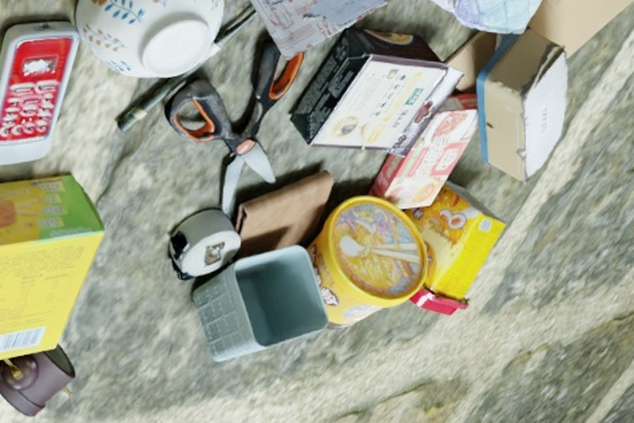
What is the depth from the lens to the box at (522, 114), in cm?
124.8
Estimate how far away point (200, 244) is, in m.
1.17
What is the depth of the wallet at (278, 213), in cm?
124.2
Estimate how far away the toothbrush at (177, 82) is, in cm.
100.9
